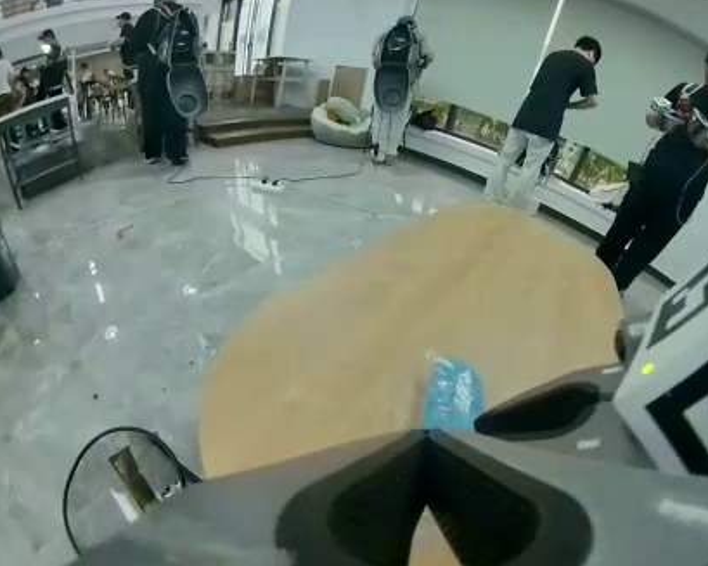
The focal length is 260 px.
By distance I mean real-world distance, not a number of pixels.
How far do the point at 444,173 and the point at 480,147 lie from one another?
543 mm

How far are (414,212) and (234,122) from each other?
2435 millimetres

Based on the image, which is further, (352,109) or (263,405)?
(352,109)

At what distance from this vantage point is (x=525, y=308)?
0.36m

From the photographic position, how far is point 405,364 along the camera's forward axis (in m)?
0.27

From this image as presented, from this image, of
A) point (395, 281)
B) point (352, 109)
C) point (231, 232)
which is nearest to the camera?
point (395, 281)

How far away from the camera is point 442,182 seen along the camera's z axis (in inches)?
97.22

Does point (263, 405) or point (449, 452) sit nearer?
point (449, 452)

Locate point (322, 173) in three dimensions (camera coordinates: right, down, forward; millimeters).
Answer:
(-273, -884, 2110)

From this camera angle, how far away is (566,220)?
7.303 ft

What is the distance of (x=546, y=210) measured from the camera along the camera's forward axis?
7.687 ft

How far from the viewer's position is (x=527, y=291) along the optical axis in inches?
15.70

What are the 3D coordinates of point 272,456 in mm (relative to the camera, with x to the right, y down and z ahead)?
(-72, 136, 189)

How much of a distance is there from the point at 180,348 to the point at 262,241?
0.63 meters

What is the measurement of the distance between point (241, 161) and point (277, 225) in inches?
49.98

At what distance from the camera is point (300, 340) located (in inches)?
11.16

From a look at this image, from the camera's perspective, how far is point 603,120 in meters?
1.70

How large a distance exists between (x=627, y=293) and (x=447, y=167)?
2.41 meters

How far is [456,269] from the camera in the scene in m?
0.42

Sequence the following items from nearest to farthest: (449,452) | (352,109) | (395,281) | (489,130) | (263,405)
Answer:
(449,452) → (263,405) → (395,281) → (489,130) → (352,109)

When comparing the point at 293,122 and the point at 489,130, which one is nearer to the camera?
the point at 489,130

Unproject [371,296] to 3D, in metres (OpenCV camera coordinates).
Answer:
(0.022, 0.018, 0.348)

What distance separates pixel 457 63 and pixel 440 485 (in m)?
3.75
